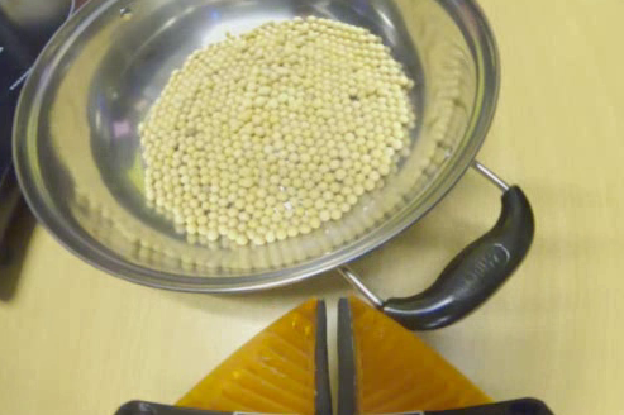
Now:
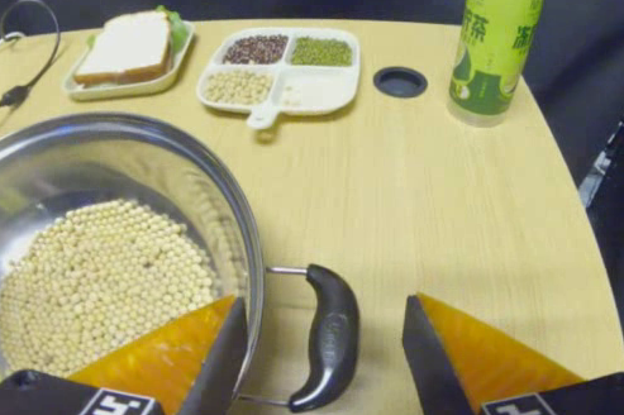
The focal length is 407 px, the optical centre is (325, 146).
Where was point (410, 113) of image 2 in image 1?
out of view
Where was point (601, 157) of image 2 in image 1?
out of view
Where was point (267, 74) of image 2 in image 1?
out of view
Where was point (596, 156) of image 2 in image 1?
out of view
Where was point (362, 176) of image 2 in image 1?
[535, 5]
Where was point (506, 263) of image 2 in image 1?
out of view
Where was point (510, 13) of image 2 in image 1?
out of view
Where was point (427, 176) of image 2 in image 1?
[582, 11]
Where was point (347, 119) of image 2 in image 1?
out of view
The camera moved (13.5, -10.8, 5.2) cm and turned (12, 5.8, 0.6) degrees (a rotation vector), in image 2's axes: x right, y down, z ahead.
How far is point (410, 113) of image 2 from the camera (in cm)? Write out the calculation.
In image 1: out of view, so can't triangulate
Depth by eye ≈ 37.9 cm
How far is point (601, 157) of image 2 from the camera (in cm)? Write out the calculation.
In image 1: out of view, so can't triangulate
Depth by eye ≈ 85.6 cm
